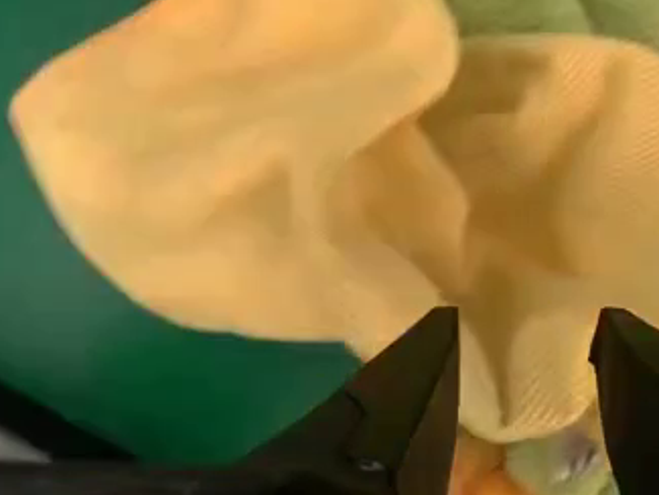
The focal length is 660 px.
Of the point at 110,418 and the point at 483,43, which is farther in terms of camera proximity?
the point at 110,418

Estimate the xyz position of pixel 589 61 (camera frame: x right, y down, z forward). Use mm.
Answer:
(64, -46, 153)

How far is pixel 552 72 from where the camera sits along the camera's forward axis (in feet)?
0.512

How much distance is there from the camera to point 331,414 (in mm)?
70

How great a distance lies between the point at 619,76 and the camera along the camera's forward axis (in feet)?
0.497

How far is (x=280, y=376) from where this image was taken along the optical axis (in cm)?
23.4

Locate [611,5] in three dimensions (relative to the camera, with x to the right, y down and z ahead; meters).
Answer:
(0.075, -0.065, 0.163)

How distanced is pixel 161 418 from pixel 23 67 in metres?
0.120

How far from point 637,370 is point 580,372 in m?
0.067

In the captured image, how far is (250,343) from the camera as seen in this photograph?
23.2cm

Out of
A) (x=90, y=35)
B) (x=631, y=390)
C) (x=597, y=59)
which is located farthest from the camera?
(x=90, y=35)

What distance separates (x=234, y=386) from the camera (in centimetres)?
23.6

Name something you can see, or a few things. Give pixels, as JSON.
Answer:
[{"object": "yellow towel", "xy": [400, 177]}]

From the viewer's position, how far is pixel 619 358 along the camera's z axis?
0.279 feet

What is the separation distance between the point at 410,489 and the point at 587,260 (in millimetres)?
109

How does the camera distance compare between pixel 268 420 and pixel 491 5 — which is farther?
pixel 268 420

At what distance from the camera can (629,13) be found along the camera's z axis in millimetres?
161
